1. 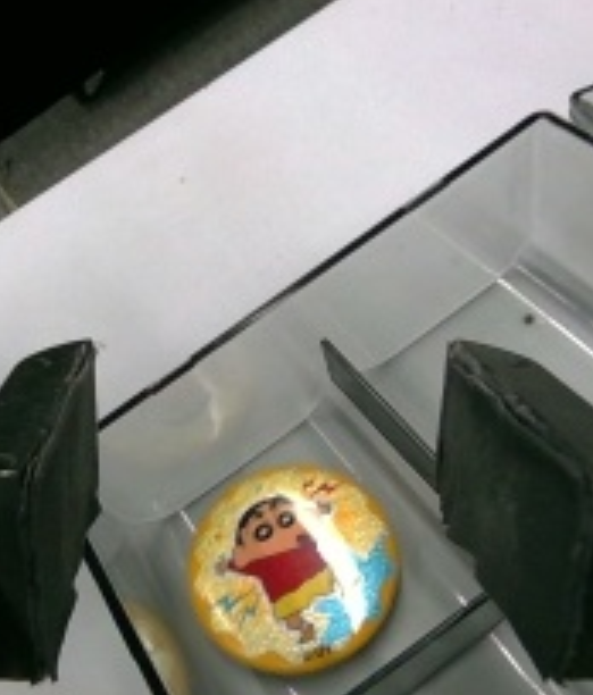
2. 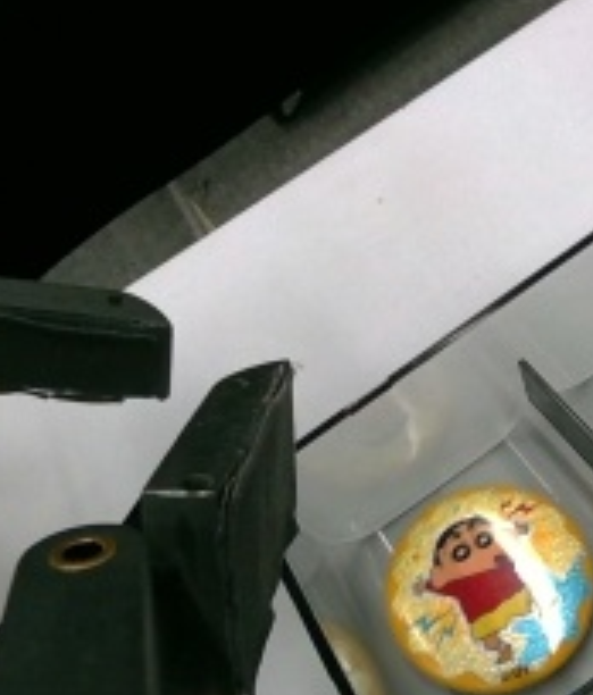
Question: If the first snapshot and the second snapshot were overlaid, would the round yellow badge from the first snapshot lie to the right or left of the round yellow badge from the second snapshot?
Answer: left

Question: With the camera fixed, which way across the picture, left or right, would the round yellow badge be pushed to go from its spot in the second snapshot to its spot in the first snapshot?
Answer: left

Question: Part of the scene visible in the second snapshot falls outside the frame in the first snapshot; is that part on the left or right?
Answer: left

